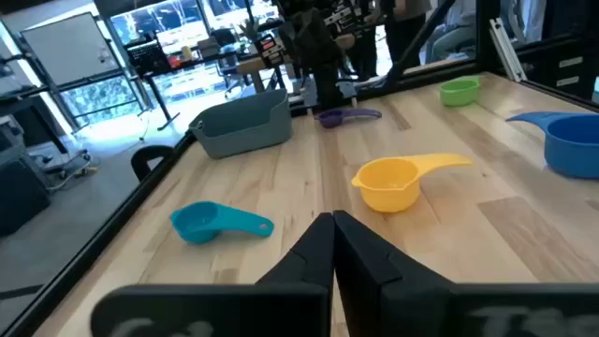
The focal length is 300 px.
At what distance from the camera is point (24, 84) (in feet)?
10.416

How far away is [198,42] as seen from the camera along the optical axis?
2954 millimetres

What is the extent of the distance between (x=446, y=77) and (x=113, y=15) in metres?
3.712

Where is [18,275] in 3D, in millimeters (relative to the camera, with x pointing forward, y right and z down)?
(1969, -1863, 681)

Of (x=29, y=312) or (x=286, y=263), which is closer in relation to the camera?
(x=286, y=263)

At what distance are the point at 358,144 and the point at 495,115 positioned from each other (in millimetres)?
230

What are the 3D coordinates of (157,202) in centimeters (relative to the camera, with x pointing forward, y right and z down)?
(52.0, -25.0, 5.3)

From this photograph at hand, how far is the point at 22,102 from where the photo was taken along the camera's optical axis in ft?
10.234

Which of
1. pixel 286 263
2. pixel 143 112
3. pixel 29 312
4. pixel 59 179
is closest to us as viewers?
pixel 286 263

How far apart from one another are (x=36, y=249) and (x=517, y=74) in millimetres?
2996

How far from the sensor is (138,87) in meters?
3.460

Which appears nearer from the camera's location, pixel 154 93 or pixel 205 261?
pixel 205 261

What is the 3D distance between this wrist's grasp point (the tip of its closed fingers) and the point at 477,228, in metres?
0.253

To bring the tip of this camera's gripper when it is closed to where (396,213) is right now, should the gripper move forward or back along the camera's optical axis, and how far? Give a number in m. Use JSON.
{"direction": "forward", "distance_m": 0.239}

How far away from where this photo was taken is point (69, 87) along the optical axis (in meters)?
3.341

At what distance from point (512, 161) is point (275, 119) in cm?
40.1

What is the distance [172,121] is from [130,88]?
1.948ft

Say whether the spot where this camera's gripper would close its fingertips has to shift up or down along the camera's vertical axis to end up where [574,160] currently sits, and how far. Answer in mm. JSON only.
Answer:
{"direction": "up", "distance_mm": 31}

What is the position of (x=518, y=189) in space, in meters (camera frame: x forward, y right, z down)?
(0.334, 0.241, 0.020)

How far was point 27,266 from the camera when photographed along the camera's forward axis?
6.716 ft

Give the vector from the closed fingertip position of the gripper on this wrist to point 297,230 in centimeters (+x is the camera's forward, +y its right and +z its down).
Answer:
(25.5, -1.7, 5.2)

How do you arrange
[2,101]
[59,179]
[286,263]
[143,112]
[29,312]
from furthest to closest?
[143,112]
[59,179]
[2,101]
[29,312]
[286,263]

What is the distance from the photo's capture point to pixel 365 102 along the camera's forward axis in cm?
72.3

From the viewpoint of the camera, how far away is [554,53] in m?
0.609

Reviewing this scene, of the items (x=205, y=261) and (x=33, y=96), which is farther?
(x=33, y=96)

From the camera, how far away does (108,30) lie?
126.76 inches

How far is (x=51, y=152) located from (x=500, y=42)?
453.0cm
